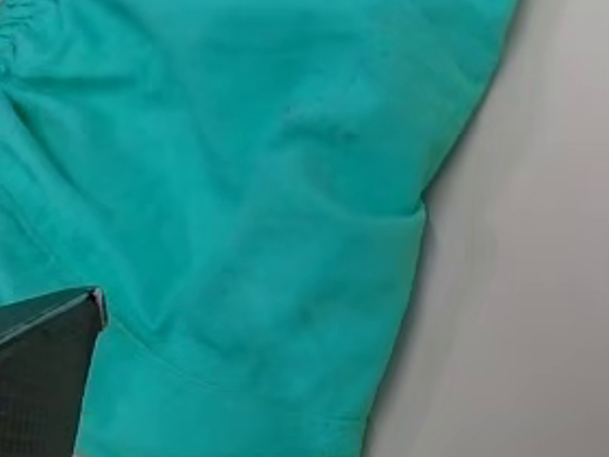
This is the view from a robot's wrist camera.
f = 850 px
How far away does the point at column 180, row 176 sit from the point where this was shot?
19.0 cm or so.
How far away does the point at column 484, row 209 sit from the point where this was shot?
16.4 cm or so.
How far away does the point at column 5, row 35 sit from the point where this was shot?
24.3 cm or so.
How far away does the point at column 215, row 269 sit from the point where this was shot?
16.8 cm or so.
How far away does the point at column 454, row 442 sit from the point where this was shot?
14.8 cm or so.
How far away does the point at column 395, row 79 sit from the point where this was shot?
16.2 cm or so.
